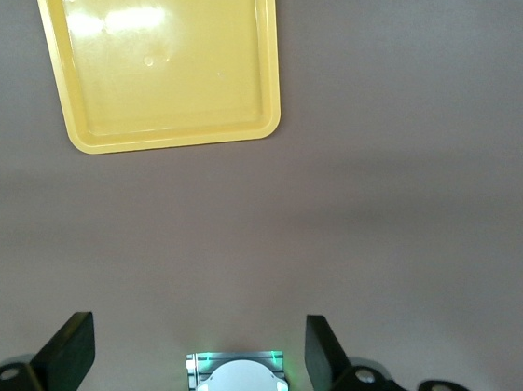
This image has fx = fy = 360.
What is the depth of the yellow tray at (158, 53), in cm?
53.8
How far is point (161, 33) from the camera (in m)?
0.544
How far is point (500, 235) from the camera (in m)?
0.645
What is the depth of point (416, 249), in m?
0.655
